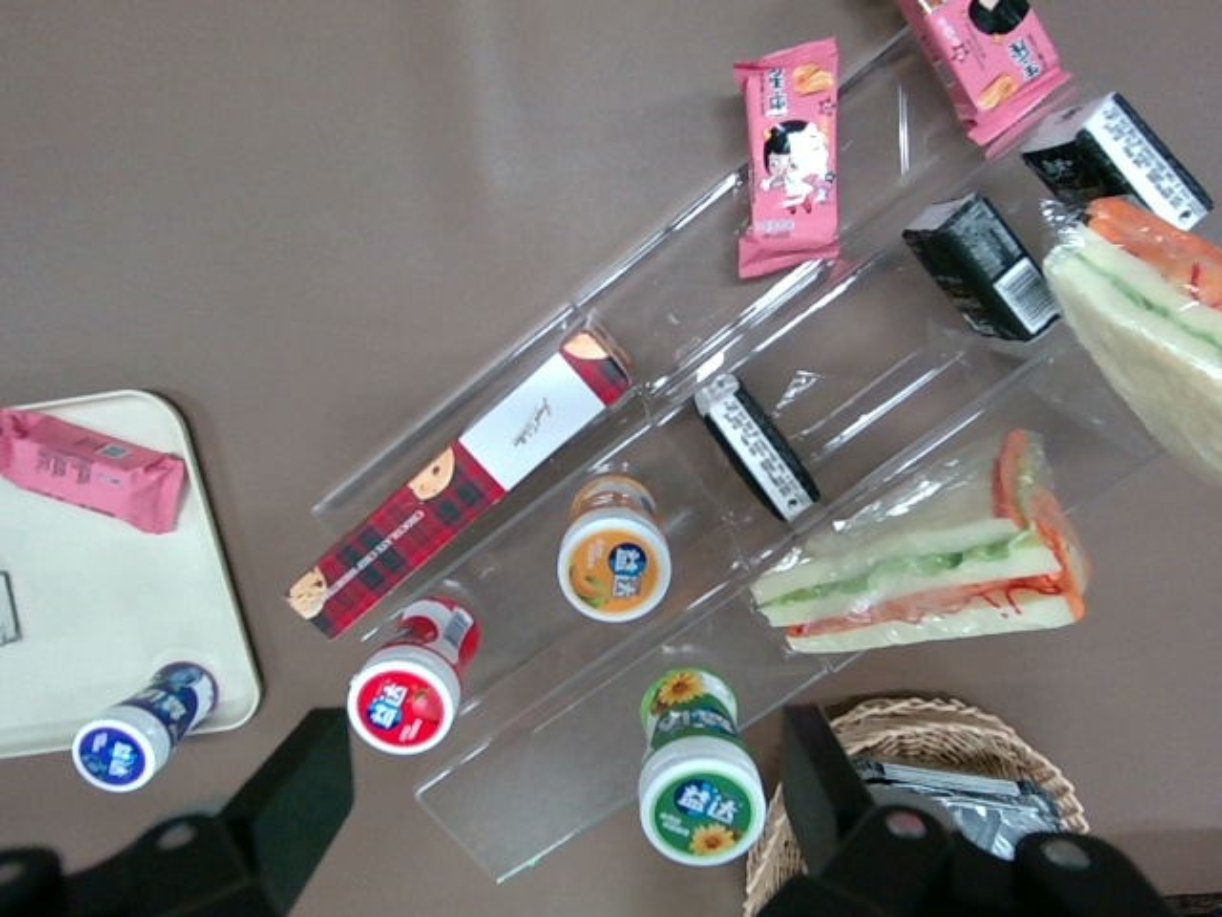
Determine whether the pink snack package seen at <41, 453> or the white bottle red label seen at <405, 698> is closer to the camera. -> the white bottle red label
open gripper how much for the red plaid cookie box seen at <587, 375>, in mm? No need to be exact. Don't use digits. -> forty-one millimetres
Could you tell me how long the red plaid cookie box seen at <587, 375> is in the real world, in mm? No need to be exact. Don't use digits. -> two hundred forty millimetres
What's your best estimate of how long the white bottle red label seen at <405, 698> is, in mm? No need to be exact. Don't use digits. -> ninety-two millimetres
